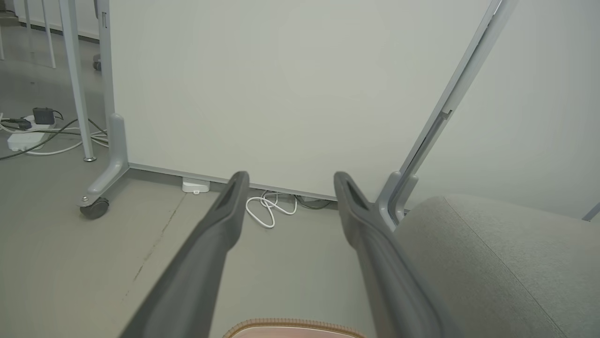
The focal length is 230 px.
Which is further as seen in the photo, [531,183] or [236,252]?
[531,183]

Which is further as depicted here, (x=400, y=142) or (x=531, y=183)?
(x=531, y=183)

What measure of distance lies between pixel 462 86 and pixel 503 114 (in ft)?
0.682

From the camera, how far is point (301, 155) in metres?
0.800

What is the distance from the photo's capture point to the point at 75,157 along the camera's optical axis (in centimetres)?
81.0

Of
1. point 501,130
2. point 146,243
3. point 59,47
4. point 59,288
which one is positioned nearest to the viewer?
point 59,288

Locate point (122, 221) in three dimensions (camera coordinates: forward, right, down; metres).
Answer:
(0.646, -0.515, 0.171)

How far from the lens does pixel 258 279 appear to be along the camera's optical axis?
61.4 centimetres

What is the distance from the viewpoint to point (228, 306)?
0.535m

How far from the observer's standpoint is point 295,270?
67.1 cm

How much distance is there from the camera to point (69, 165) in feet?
2.514

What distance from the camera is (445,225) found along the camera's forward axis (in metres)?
0.518

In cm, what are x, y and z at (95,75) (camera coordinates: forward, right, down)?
(152.5, -141.8, -60.1)

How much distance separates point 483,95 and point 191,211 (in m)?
1.035

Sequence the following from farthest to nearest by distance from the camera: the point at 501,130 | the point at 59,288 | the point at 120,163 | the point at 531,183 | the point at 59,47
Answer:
the point at 59,47, the point at 531,183, the point at 501,130, the point at 120,163, the point at 59,288

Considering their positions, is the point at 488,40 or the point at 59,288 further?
the point at 488,40

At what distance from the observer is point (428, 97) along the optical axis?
0.735 meters

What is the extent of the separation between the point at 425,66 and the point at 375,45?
0.580ft

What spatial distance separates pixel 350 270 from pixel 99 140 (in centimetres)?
112.2

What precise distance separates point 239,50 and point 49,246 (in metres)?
0.686

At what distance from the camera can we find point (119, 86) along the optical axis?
0.633 metres

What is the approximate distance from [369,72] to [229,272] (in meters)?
0.690

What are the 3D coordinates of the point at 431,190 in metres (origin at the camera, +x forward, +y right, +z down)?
(0.940, 0.538, 0.119)
